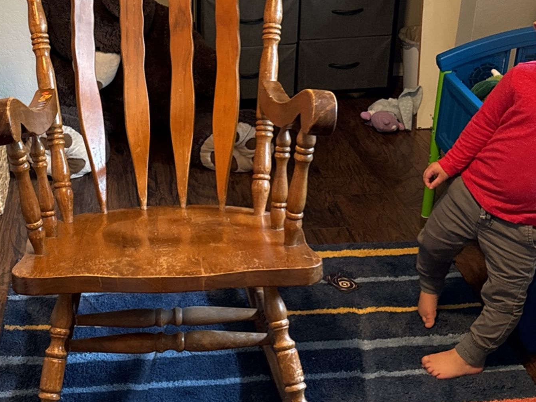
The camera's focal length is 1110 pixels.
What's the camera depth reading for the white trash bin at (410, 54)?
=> It's 3.78 m away.
